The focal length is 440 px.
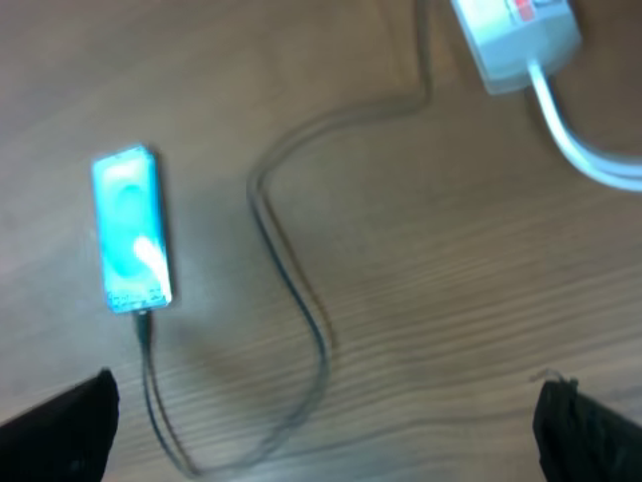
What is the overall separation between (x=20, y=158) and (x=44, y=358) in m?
0.219

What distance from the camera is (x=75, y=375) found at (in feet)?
1.385

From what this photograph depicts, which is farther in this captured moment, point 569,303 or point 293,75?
point 293,75

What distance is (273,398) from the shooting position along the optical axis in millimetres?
353

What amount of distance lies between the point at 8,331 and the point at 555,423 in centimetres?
53.1

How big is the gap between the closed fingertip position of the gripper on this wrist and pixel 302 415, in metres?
0.270

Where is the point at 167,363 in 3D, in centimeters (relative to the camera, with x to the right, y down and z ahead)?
(-13.7, 10.9, 39.0)

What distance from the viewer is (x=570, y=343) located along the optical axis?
288 millimetres

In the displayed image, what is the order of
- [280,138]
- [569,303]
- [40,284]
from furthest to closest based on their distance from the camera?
[40,284] → [280,138] → [569,303]

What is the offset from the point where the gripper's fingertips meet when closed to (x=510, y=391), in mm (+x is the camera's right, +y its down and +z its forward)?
(130, 70, 202)

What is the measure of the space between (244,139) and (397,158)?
0.457ft

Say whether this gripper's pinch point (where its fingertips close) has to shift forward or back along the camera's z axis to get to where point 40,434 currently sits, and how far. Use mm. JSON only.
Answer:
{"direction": "back", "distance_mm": 24}

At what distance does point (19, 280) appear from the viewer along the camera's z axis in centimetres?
46.0

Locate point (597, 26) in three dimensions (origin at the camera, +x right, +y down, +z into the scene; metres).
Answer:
(0.196, -0.153, 0.302)

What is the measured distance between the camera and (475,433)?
302 millimetres

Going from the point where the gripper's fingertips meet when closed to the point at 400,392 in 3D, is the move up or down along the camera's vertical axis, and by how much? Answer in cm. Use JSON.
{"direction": "down", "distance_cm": 7.8}

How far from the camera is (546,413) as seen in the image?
0.090 meters

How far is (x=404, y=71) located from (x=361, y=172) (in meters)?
0.087

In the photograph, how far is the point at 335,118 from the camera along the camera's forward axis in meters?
0.360

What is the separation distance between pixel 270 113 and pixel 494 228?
0.210 metres

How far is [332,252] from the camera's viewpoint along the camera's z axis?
0.349 metres

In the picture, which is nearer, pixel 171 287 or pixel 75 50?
pixel 171 287

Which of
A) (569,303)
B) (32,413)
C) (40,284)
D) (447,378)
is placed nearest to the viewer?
(32,413)

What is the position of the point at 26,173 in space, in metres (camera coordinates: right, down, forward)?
(-0.321, -0.074, 0.472)

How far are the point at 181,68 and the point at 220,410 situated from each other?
31.7cm

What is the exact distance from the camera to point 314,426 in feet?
1.116
